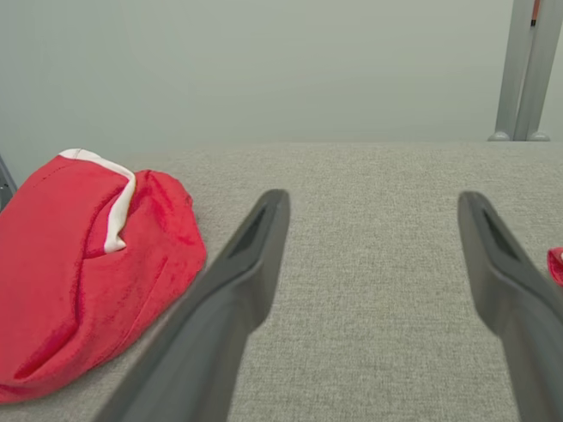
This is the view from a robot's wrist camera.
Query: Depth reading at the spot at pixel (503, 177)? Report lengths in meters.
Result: 0.325m.
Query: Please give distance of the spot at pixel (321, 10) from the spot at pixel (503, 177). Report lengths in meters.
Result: 0.433m.
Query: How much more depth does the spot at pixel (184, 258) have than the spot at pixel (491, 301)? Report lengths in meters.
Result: 0.203m.
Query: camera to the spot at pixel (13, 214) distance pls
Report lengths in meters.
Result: 0.313m.
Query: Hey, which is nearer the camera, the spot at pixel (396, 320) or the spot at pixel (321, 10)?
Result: The spot at pixel (396, 320).
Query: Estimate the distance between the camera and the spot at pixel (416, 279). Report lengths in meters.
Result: 0.248m.
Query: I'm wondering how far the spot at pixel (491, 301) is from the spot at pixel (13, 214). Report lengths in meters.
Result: 0.320m.
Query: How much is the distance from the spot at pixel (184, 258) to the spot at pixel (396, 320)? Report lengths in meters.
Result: 0.137m.
